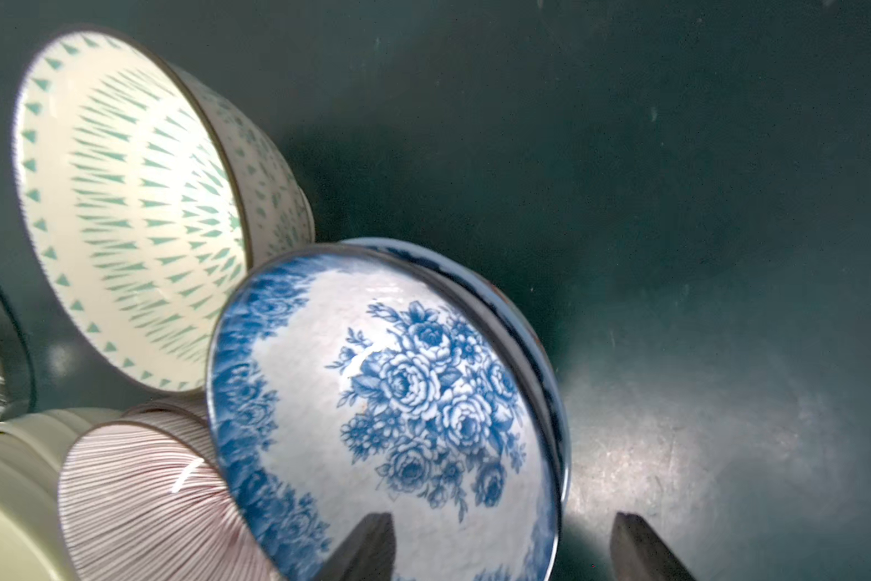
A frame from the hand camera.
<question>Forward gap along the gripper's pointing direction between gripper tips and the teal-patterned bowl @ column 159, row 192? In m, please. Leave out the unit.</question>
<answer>0.111</answer>
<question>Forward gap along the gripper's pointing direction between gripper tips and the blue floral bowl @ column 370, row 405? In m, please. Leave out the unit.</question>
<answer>0.058</answer>
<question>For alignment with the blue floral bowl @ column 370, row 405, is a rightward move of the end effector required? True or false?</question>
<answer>False.</answer>
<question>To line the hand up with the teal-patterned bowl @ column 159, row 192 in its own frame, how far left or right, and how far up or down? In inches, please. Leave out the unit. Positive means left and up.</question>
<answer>[6.0, 2.5]</answer>
